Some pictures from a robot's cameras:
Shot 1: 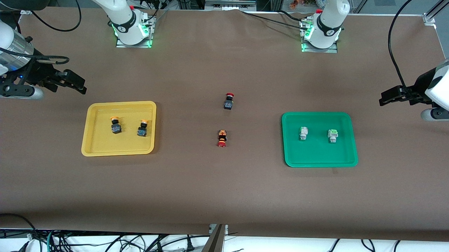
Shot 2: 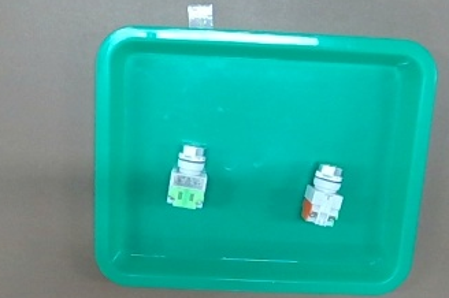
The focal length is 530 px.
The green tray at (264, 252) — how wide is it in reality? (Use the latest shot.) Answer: ~33 centimeters.
